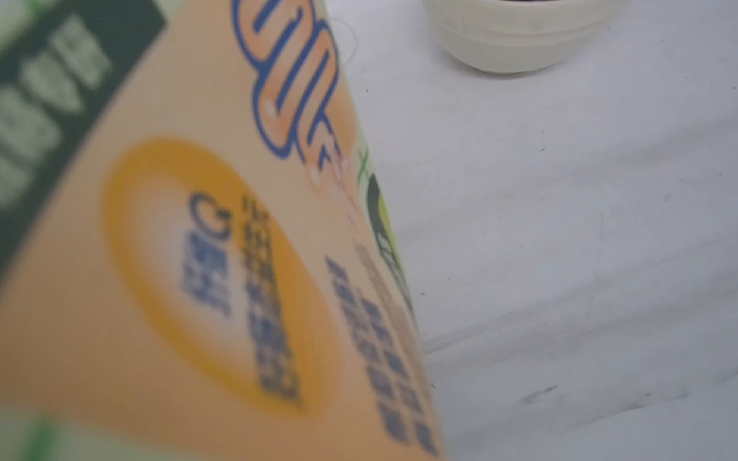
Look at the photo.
Tell me the distance from the viewpoint to pixel (565, 174). I need it in centimeters. Roughly is fine. Return JSON.
=> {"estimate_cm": 25}
what depth is pixel (723, 409) at
I need it in centimeters. Roughly is fine. Return JSON.
=> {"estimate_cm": 19}
Is pixel (583, 214) less than 10 centimetres from the camera? Return JSON.
=> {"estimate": false}
In this picture, how far from the camera is pixel (731, 78)? I need it in centimeters. Roughly is fine. Return JSON.
=> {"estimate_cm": 28}
Calculate the distance from pixel (723, 409) to pixel (731, 78). I need it in centimeters. Roughly is fine. Return JSON.
=> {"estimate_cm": 18}
